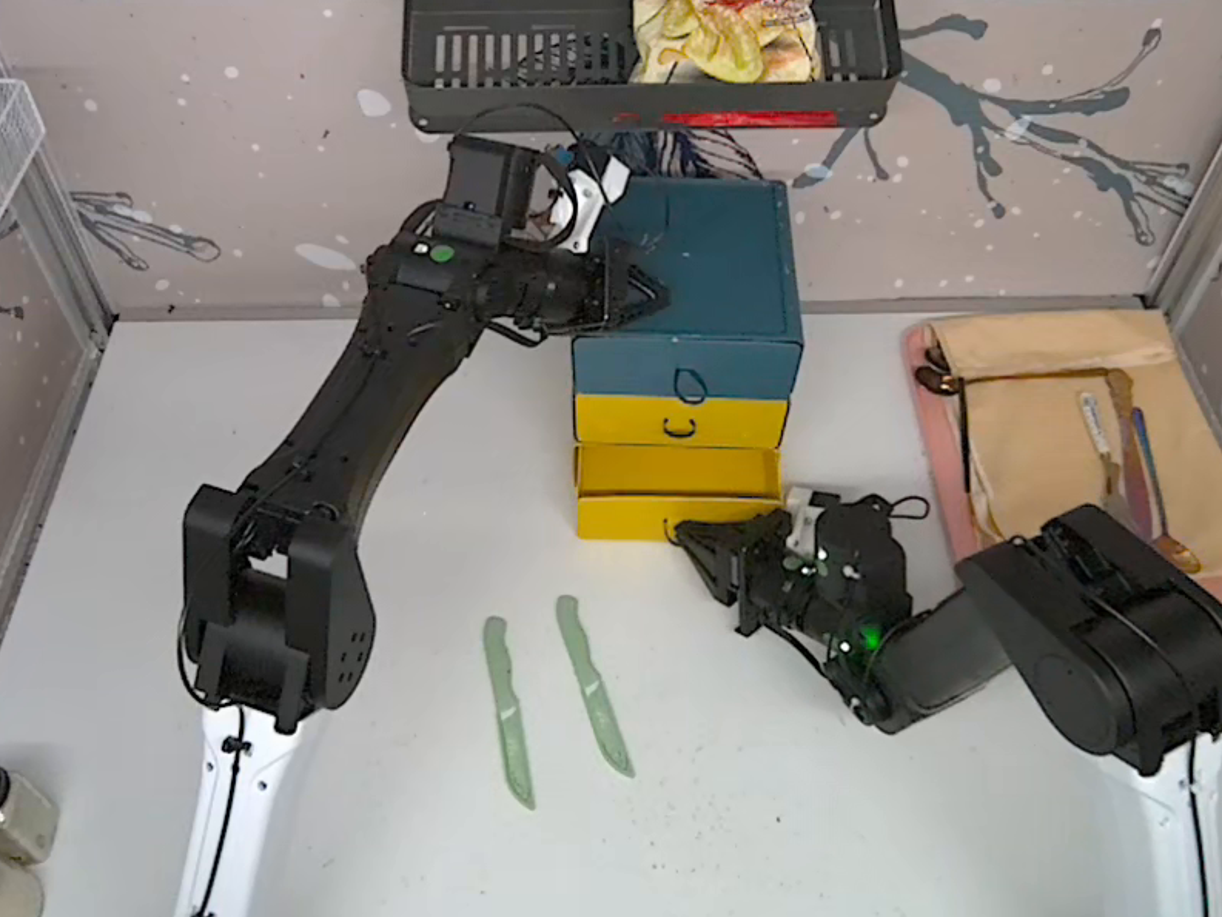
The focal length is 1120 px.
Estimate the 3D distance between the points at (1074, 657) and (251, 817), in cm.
45.5
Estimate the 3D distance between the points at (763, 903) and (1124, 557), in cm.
40.0
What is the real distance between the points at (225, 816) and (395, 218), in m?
0.714
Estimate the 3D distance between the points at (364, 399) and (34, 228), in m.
0.682
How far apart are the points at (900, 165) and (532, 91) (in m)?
0.399
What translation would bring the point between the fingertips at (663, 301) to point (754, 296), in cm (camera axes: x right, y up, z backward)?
7.6, 0.4, -0.3
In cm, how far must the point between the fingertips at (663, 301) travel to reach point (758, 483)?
23.9
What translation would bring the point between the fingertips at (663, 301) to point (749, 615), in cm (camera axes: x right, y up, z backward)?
7.4, -26.4, -1.6
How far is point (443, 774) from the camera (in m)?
0.902
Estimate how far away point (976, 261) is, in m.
1.240
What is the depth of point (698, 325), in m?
0.911
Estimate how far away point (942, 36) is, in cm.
105.8
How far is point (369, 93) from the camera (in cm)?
108.7
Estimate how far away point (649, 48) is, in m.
0.897
